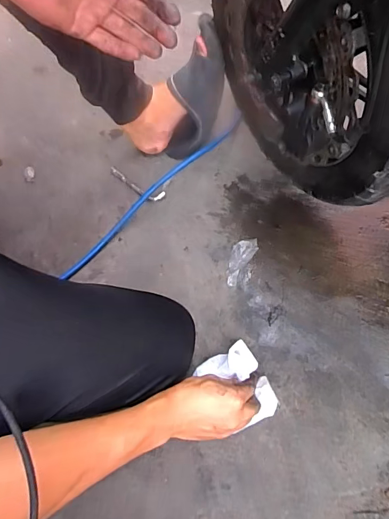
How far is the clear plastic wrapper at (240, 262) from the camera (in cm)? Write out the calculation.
Edge pixels: (248, 239), (234, 287)
Real size ≈ 8.5 cm
Apparent size = √((248 − 234)² + (287 − 239)²) = 50 px
Focal length ≈ 390 px
Depth = focal length × real size / apparent size = 390 × 8.5 / 50 = 66.3 cm
